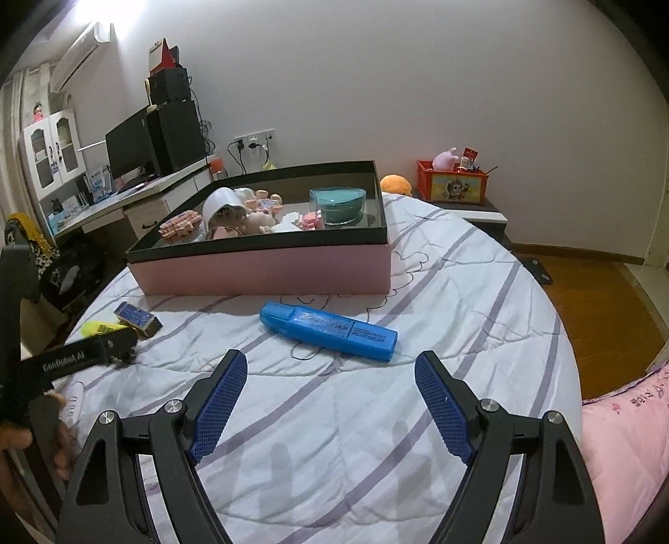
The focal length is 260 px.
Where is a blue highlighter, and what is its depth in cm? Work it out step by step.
Location: (319, 327)
Opposite edges: (323, 347), (332, 313)
Apparent size = sqrt((332 - 323)^2 + (347 - 313)^2) = 35 px
Physical size: about 2.4 cm
Distance = focal length * physical size / apparent size = 260 * 2.4 / 35 = 17.8 cm
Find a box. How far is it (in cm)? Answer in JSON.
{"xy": [347, 259], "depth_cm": 19.3}
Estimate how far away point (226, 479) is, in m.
0.103
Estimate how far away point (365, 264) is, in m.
0.194
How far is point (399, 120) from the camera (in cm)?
105.3
